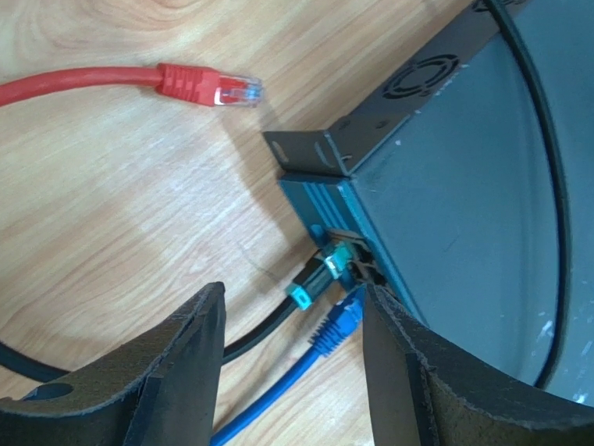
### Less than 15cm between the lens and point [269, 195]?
No

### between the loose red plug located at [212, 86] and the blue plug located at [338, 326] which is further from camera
The blue plug

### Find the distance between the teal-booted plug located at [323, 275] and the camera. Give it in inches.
8.6in

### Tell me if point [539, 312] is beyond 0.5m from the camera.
No

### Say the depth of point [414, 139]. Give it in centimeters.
20.6cm

